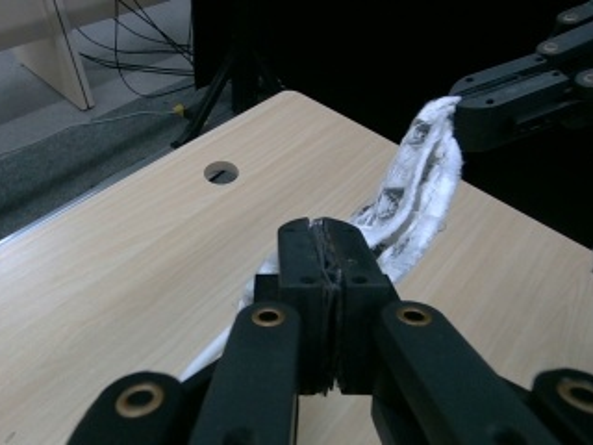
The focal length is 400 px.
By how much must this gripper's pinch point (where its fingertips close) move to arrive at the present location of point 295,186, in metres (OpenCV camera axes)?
(-0.008, -0.057, 0.451)

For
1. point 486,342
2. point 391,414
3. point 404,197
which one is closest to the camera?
point 391,414

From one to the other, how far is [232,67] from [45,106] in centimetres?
82.9

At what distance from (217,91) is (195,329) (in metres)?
1.270

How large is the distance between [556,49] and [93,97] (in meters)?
1.890

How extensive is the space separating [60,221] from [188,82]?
1.532 meters

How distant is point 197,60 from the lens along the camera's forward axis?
4.860ft

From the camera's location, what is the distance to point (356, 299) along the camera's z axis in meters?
0.079

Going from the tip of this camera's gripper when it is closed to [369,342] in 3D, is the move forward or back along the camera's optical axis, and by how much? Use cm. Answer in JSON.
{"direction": "back", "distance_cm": 3.2}

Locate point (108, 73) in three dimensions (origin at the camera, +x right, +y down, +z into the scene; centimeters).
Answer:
(-88.1, -70.0, 183.6)

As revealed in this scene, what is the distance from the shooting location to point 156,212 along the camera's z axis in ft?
1.665

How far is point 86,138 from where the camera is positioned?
1.536 m

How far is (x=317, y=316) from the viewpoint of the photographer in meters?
0.081

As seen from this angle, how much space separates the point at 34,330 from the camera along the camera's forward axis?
0.389m

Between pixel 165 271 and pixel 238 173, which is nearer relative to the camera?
pixel 165 271

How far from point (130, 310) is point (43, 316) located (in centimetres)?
8.7

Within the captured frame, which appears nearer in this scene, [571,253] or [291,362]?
[291,362]

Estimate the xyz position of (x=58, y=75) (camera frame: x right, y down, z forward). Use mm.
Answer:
(-979, -606, 1600)

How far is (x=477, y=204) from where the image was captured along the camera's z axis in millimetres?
580

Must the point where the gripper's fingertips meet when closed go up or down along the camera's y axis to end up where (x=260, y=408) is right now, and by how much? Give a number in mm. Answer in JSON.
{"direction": "down", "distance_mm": 18}

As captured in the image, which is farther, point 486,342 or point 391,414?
point 486,342

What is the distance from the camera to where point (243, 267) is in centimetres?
46.7

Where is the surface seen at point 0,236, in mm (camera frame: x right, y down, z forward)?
(-924, 43, 1211)

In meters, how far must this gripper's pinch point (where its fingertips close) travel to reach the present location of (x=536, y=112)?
0.106

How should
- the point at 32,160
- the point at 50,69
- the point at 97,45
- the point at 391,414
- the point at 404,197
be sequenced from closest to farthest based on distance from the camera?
the point at 391,414 → the point at 404,197 → the point at 32,160 → the point at 50,69 → the point at 97,45

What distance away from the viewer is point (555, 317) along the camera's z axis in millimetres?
470

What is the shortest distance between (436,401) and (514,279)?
513mm
